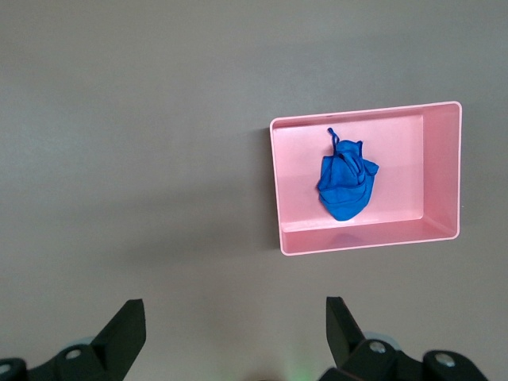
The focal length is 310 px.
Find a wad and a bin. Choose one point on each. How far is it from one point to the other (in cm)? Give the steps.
Wad: at (346, 184), depth ≈ 60.0 cm
Bin: at (364, 236), depth ≈ 59.2 cm
Offset in the image plane ≈ 10.7 cm
Depth offset = 60.0 - 59.2 = 0.8 cm
Straight-line distance = √(offset in the image plane² + depth offset²) = √(10.7² + 0.8²) = 10.7 cm
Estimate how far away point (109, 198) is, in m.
0.629
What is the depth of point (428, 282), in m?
0.667
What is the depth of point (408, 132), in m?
0.608
